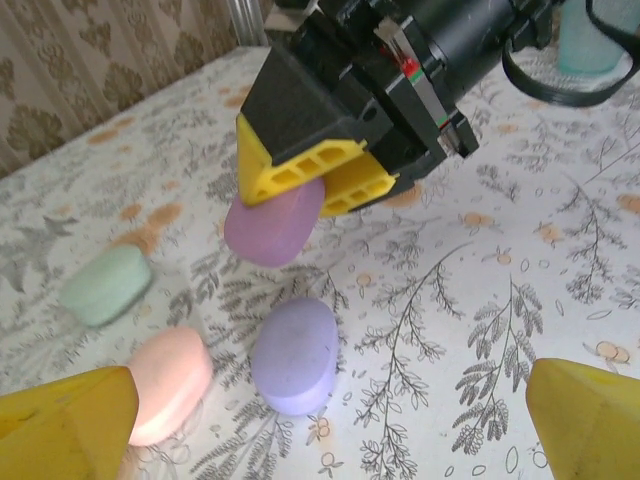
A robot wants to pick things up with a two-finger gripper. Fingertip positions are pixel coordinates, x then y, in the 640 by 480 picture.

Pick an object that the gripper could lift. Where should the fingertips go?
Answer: [[244, 361], [361, 362]]

